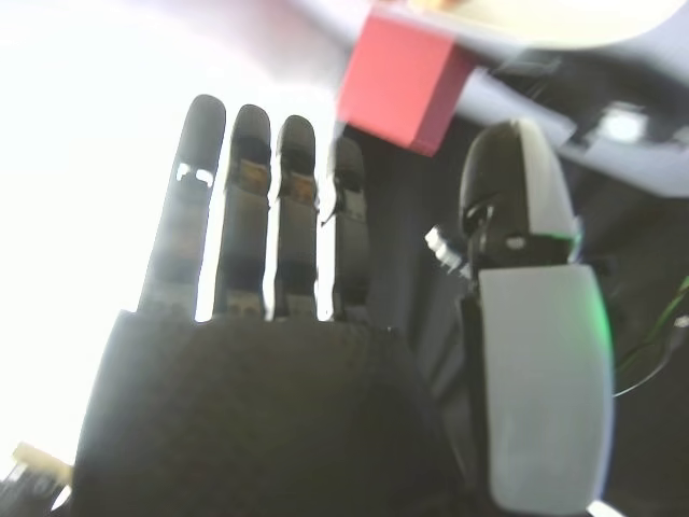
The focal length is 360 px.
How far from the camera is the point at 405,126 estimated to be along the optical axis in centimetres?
39.7

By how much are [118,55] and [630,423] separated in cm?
149.2

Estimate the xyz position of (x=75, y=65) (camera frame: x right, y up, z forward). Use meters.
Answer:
(-0.329, 0.257, 0.405)

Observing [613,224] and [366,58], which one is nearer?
[366,58]

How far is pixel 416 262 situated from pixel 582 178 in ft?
1.752

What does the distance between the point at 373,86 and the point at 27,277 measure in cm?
47.0

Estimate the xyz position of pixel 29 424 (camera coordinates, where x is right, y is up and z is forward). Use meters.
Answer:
(-0.411, -0.177, 0.434)

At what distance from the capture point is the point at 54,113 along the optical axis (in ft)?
1.322

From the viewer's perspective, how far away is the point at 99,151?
1.444 ft

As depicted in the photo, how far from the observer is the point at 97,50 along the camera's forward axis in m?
0.414

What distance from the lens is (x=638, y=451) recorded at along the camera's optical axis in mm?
1062

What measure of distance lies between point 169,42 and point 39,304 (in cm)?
37.4

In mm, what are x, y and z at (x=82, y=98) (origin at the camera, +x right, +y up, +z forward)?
(-328, 223, 417)

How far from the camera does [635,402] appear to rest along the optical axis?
3.467 feet

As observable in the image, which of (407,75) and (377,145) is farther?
(377,145)

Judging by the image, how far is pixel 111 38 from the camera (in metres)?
0.419

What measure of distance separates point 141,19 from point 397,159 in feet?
2.564

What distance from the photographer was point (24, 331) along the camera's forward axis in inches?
16.71

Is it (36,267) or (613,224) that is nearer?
(36,267)

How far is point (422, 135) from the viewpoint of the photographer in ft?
1.332

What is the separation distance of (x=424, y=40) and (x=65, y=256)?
1.630 ft
